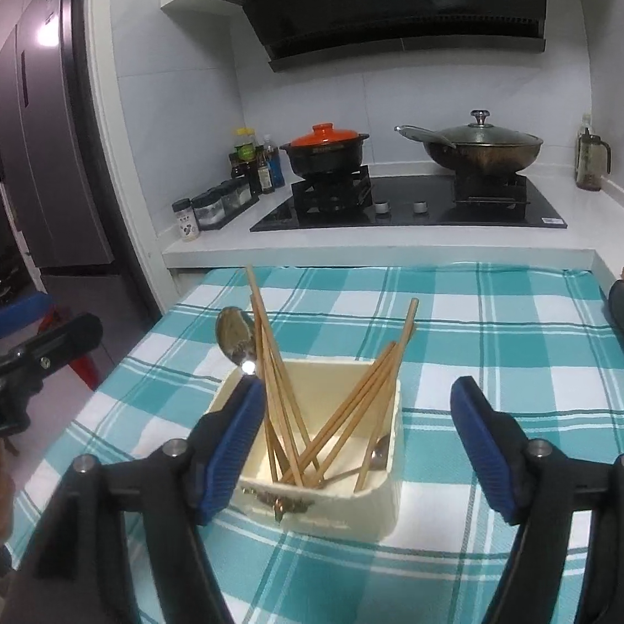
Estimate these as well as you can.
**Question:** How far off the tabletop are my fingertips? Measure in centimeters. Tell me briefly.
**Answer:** I'd estimate 23.4 cm.

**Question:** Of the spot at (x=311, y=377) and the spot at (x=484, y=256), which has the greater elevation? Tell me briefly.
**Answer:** The spot at (x=311, y=377) is higher.

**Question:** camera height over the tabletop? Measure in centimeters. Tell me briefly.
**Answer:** It's 33.3 cm up.

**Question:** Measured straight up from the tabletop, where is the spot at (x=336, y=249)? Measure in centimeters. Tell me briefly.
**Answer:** Its height is 4.1 cm.

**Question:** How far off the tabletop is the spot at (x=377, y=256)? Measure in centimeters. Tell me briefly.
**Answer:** It's 2.6 cm up.

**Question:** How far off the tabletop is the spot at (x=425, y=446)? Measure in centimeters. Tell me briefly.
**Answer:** It's 0.0 cm up.

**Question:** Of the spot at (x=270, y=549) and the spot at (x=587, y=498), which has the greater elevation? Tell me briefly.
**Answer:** The spot at (x=587, y=498) is higher.

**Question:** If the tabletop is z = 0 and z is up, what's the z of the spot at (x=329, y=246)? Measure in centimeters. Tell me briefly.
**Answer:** Its height is 4.9 cm.

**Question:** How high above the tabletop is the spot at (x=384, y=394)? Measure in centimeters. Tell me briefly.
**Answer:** Its height is 10.9 cm.

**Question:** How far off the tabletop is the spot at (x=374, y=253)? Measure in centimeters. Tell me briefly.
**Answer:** It's 3.3 cm up.

